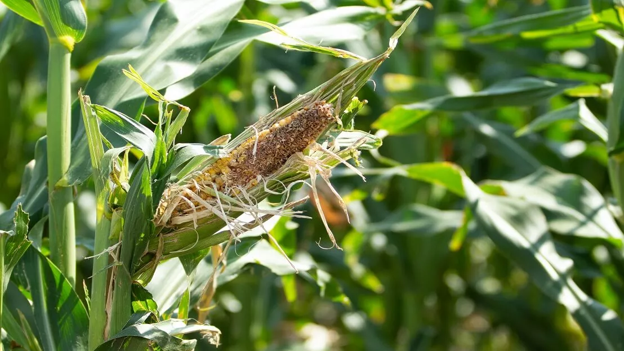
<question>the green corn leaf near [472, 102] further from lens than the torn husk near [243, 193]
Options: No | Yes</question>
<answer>Yes</answer>
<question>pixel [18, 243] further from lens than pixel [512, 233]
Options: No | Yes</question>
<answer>No</answer>
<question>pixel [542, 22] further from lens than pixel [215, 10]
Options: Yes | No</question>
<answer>Yes</answer>
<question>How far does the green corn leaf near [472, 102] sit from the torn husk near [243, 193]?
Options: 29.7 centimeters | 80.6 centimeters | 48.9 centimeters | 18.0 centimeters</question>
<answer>48.9 centimeters</answer>
